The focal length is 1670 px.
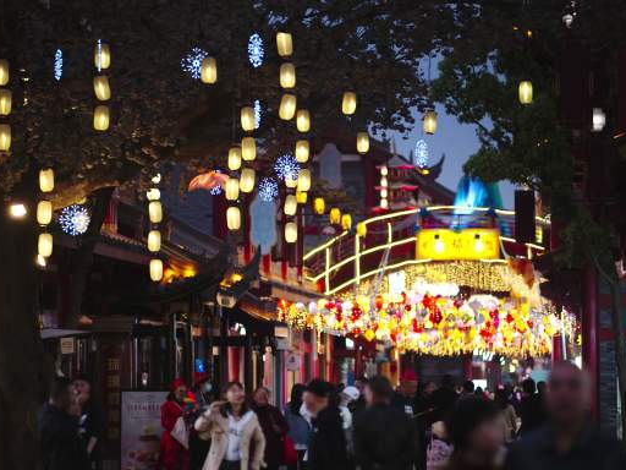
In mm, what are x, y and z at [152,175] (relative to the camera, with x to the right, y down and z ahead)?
(-2191, -808, 22827)

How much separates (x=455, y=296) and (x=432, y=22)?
4219cm

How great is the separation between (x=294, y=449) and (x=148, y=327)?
578 inches

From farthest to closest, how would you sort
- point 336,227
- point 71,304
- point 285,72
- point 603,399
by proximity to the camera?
point 336,227, point 603,399, point 71,304, point 285,72

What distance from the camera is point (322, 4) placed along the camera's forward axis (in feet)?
71.5

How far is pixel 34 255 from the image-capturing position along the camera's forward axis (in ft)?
76.7

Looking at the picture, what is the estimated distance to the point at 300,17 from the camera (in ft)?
71.0

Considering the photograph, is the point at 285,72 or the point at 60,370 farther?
the point at 60,370

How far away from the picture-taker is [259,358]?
172ft

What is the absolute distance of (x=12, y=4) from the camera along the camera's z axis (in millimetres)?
21901

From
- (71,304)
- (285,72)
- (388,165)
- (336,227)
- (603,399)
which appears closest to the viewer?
(285,72)

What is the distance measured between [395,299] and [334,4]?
101 feet

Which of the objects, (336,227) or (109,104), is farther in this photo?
(336,227)

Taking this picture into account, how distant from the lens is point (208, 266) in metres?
35.2

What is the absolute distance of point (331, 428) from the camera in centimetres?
1817

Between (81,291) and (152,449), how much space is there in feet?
19.5

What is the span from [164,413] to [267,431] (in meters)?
3.62

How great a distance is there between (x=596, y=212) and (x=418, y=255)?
2406 centimetres

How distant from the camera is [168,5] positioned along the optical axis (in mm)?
20872

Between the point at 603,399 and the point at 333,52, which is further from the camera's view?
the point at 603,399

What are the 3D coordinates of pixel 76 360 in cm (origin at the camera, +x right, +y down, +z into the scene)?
(-466, 247, 3303)

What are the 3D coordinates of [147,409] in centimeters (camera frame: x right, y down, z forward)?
(-239, 252, 2420)

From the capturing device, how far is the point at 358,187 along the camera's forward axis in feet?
261
